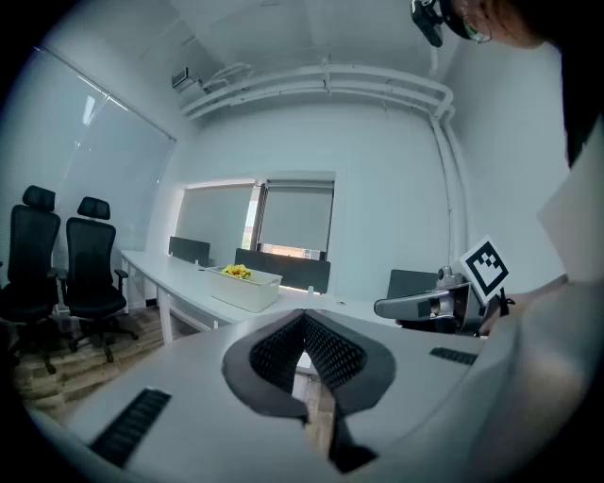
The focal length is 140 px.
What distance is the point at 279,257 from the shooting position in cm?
107.2

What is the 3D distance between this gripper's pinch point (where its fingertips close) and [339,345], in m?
0.044

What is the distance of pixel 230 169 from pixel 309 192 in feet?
2.991

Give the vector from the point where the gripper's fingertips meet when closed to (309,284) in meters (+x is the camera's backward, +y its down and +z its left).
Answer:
(-0.893, 0.261, -0.044)

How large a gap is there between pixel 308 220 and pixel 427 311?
1249 millimetres

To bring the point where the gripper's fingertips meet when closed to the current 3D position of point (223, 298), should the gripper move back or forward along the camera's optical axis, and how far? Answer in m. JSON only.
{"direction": "forward", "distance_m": 0.511}

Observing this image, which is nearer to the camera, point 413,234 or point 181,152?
point 413,234

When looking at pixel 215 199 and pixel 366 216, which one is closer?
pixel 366 216

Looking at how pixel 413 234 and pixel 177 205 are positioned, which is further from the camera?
pixel 177 205

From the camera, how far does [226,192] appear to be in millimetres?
1513

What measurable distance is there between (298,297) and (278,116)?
1940 mm

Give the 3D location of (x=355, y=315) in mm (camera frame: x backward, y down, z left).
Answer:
(-669, 390, -279)

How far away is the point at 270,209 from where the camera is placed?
143.5 centimetres

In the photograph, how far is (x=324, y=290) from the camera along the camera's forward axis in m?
0.976

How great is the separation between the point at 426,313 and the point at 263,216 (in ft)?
4.794

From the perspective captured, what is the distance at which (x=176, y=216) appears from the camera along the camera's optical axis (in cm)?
165.2

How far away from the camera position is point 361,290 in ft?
3.305

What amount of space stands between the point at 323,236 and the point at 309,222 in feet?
0.627

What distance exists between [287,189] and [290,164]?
0.260 metres

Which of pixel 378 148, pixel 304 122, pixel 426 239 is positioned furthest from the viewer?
pixel 304 122

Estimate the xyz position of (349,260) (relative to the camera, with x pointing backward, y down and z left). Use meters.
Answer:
(-1.047, 0.152, -0.364)

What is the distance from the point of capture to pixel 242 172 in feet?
4.402

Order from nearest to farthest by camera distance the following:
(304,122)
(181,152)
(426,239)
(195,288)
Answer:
(195,288) → (426,239) → (304,122) → (181,152)

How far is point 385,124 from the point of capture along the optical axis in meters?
1.111

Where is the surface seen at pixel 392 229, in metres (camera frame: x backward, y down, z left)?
(-1.014, -0.089, -0.712)

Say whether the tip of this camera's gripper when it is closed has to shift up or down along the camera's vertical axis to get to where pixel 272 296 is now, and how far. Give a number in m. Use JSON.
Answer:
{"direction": "down", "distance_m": 0.234}

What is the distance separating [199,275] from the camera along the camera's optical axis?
94.2cm
